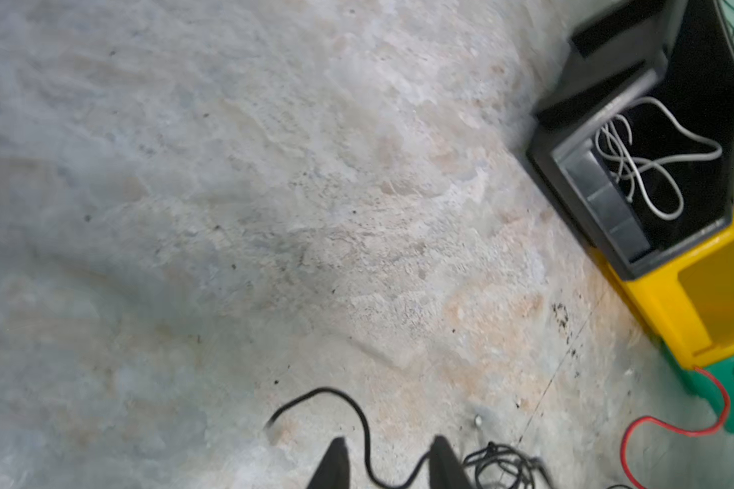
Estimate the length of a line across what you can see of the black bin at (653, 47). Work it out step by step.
Actual span ≈ 16.7 cm
Edge pixels: (592, 18), (725, 227)
Apparent span = sqrt((725 - 592)^2 + (227 - 18)^2) = 248 px
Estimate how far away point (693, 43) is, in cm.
25.7
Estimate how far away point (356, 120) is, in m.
0.167
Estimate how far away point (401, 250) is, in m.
0.175
